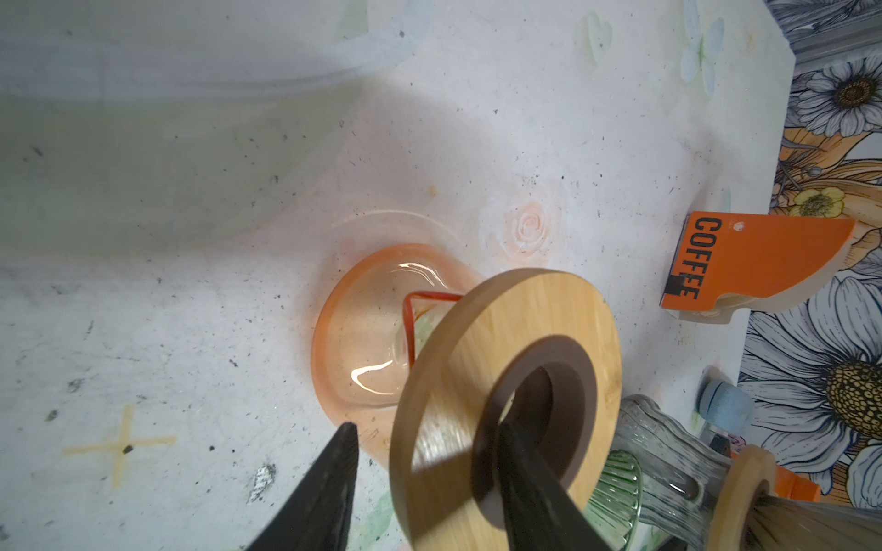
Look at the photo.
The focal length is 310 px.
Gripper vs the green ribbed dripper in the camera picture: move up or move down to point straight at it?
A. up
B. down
B
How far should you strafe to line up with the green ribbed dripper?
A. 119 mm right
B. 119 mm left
A
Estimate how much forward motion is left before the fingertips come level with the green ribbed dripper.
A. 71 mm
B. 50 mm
B
